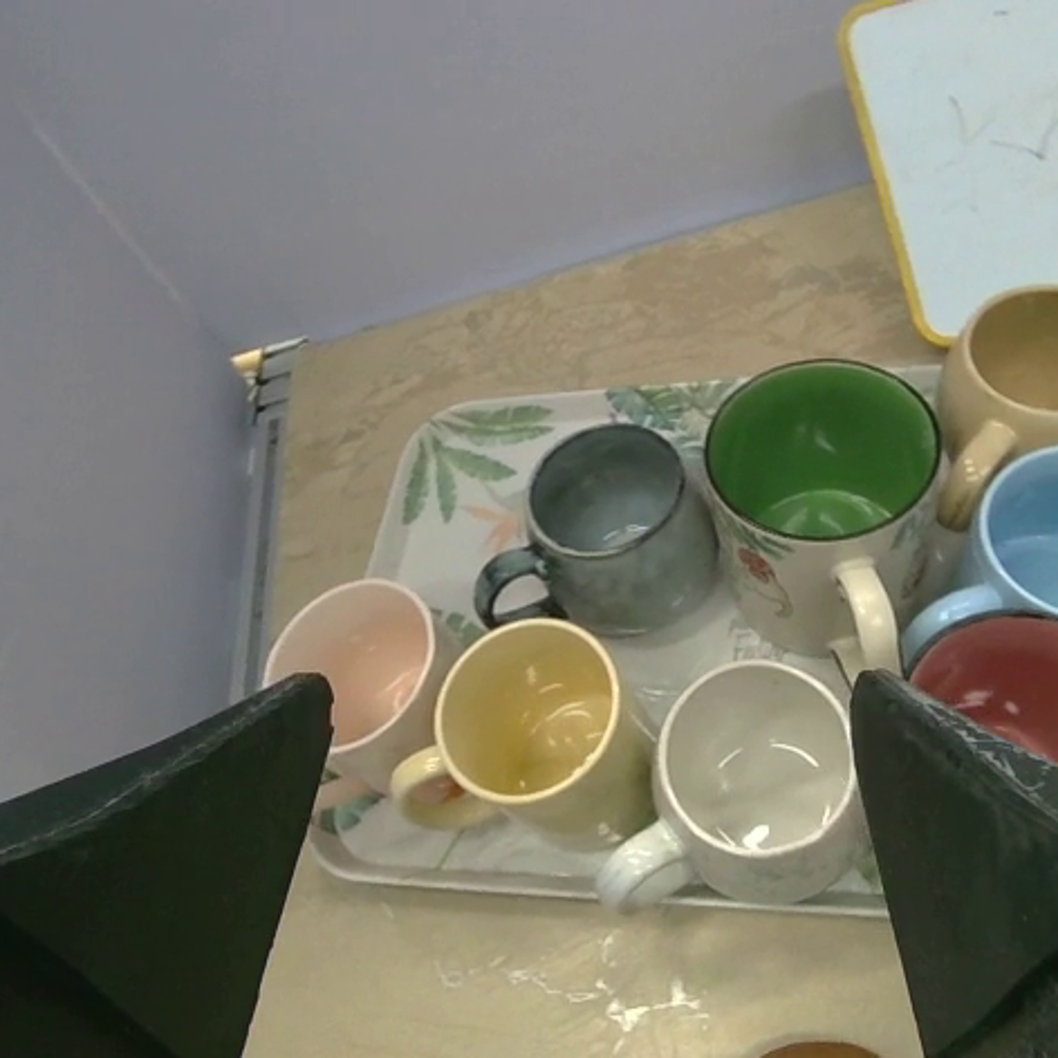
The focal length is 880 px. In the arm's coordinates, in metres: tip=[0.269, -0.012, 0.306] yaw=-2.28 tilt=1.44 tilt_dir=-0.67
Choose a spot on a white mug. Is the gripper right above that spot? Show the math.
White mug: at (756, 790)
Where the gripper would land: (763, 970)
Error right in the image ≈ 0.004 m
Error up in the image ≈ 0.077 m
Image right, in the arm's axes = (cos(yaw), sin(yaw)) = (cos(-2.28), sin(-2.28)) = (-0.651, -0.759)
Image up, in the arm's axes = (-sin(yaw), cos(yaw)) = (0.759, -0.651)
Move = error right * image right + error up * image up = 0.004 * (-0.651, -0.759) + 0.077 * (0.759, -0.651) = (0.056, -0.053) m
New position = tip + move = (0.269, -0.012) + (0.056, -0.053) = (0.325, -0.065) m
Length of the move = sqrt(0.056^2 + (-0.053)^2) = 0.077 m
Lined up (within 0.02 m)? 0.077 >= 0.02, so no
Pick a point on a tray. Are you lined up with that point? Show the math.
Tray: at (453, 505)
Where the gripper would land: (763, 970)
Error right in the image ≈ -0.173 m
Error up in the image ≈ 0.276 m
Image right, in the arm's axes = (cos(yaw), sin(yaw)) = (cos(-2.28), sin(-2.28)) = (-0.651, -0.759)
Image up, in the arm's axes = (-sin(yaw), cos(yaw)) = (0.759, -0.651)
Move = error right * image right + error up * image up = -0.173 * (-0.651, -0.759) + 0.276 * (0.759, -0.651) = (0.322, -0.048) m
New position = tip + move = (0.269, -0.012) + (0.322, -0.048) = (0.591, -0.060) m
Length of the move = sqrt(0.322^2 + (-0.048)^2) = 0.326 m
Lined up (within 0.02 m)? 0.326 >= 0.02, so no
